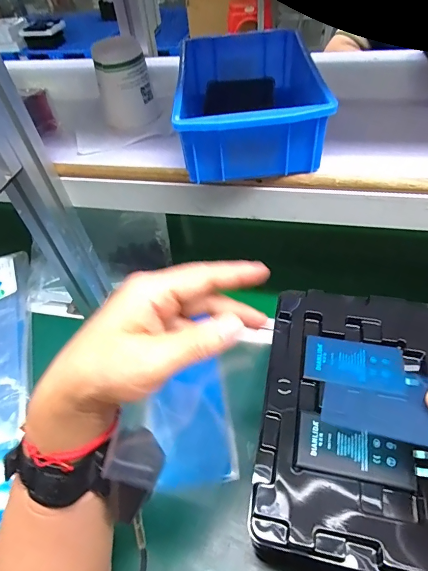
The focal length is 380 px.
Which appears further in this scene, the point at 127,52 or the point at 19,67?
the point at 19,67

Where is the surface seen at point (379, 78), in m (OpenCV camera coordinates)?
(0.202, -0.253, 0.464)

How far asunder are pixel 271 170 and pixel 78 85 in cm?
46.7

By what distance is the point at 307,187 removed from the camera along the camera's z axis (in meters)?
0.357

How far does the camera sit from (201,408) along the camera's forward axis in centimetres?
42.7

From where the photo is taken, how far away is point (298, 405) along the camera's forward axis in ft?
1.023

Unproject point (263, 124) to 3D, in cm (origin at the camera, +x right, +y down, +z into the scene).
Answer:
(4.0, -13.0, 30.5)

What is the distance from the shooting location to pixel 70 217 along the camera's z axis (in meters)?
0.430

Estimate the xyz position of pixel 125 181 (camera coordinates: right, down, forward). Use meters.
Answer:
(-0.092, -0.108, 0.393)

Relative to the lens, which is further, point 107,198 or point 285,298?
point 107,198

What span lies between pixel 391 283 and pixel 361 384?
1.297 ft

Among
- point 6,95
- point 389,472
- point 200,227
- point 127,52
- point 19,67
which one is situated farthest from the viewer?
point 200,227

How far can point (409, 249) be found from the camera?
0.637 meters

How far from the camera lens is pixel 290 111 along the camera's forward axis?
0.298 metres

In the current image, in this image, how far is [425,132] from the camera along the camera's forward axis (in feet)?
1.501

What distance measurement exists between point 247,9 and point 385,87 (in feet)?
7.733

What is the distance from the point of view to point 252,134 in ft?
1.025

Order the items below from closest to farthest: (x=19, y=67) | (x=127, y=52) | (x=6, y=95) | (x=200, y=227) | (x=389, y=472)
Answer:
(x=389, y=472) < (x=6, y=95) < (x=127, y=52) < (x=19, y=67) < (x=200, y=227)

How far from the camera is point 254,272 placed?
0.806ft

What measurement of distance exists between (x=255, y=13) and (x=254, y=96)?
2385mm

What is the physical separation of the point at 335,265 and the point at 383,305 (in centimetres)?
31.2

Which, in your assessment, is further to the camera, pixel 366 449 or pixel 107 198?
pixel 107 198

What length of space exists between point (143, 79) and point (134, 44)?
0.033 m
